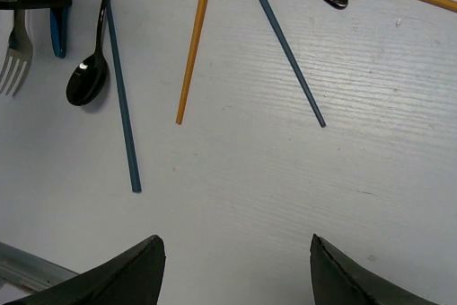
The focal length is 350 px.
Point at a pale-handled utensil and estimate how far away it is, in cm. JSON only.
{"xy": [21, 50], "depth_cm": 36.5}
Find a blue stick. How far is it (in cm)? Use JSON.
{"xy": [310, 96], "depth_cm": 28.1}
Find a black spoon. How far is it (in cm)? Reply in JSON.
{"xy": [86, 82], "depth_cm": 32.6}
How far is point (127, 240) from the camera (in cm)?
35.1
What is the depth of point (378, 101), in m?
0.270
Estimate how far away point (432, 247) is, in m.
0.268
